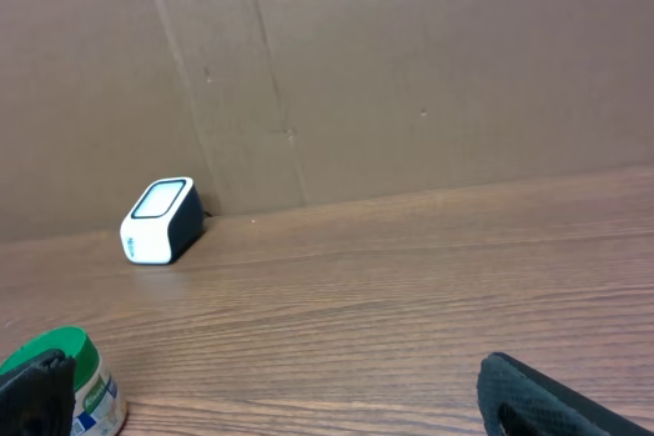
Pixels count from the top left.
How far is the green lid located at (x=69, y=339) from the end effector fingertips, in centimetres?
The gap is 28.1cm.
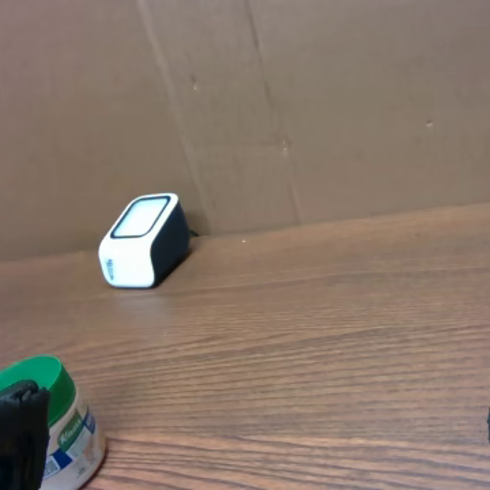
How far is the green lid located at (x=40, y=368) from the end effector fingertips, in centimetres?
The gap is 28.5cm.
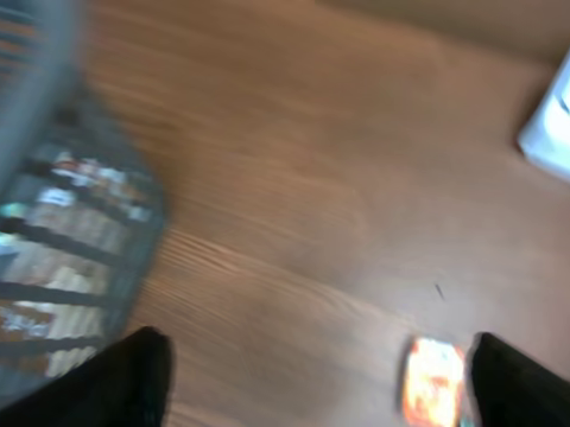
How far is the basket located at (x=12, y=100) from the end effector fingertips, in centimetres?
The gap is 19.3cm.
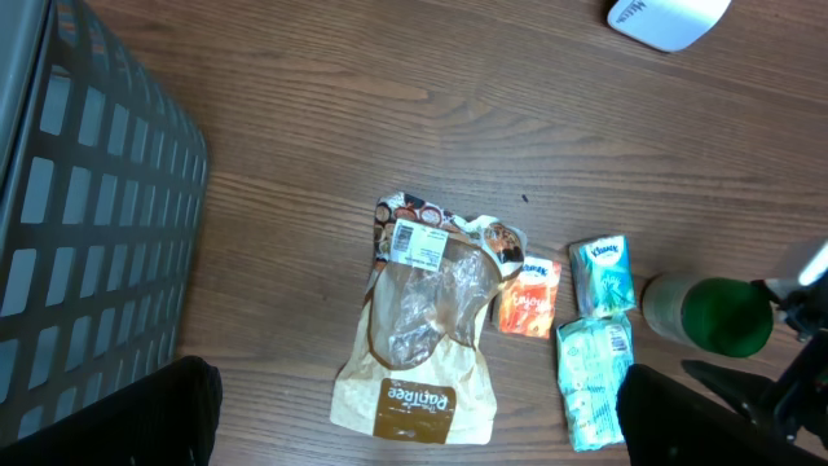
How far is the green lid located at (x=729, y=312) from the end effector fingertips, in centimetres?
The gap is 36.8cm.
